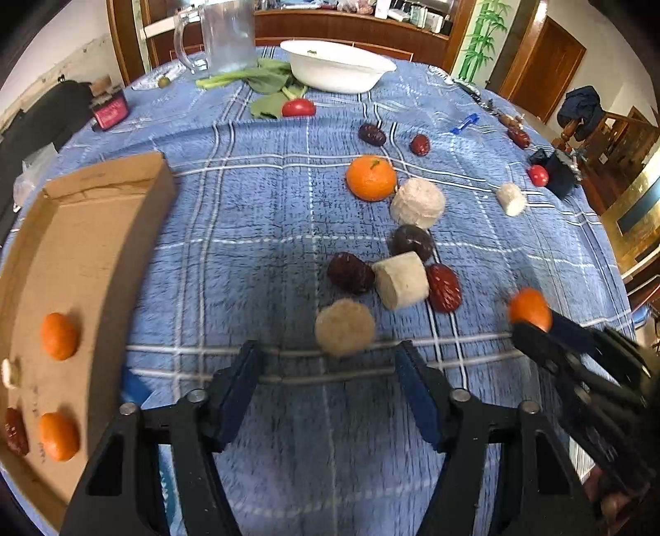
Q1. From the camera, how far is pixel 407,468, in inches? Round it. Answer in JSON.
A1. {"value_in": 4}

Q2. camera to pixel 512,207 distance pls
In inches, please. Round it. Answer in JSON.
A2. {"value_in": 7}

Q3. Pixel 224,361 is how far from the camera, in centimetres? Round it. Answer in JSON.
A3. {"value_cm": 12}

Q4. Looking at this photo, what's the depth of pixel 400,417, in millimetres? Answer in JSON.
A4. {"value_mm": 117}

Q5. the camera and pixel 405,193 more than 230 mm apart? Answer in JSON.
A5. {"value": false}

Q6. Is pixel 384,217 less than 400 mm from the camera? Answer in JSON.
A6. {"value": true}

